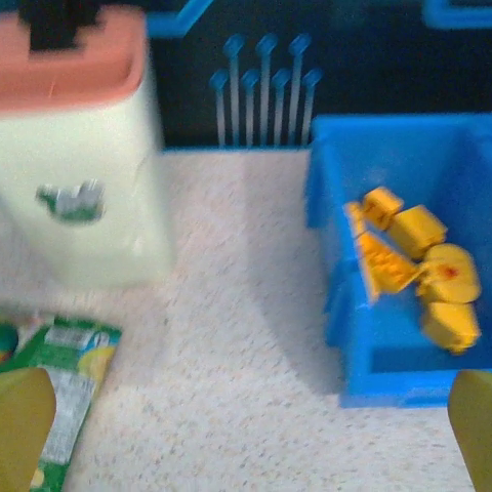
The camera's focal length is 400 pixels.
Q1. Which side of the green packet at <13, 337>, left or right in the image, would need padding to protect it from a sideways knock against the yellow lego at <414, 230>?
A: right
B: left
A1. A

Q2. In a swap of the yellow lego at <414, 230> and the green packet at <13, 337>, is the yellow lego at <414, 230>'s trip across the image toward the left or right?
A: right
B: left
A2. B

